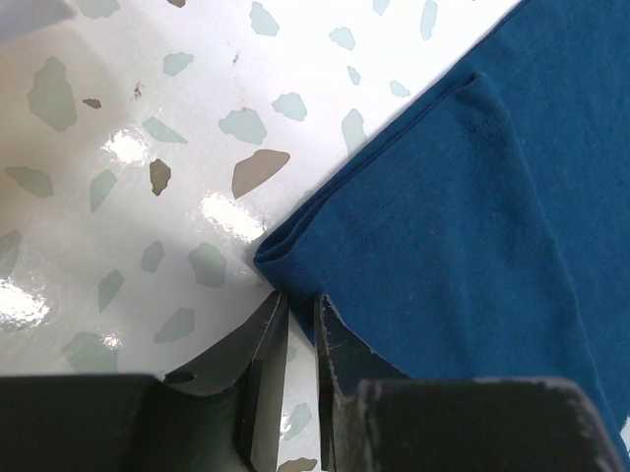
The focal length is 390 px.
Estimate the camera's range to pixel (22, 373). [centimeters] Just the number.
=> 12.5
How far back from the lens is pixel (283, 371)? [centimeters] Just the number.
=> 12.9
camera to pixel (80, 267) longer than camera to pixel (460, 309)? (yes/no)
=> No
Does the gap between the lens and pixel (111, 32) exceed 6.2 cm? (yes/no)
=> Yes
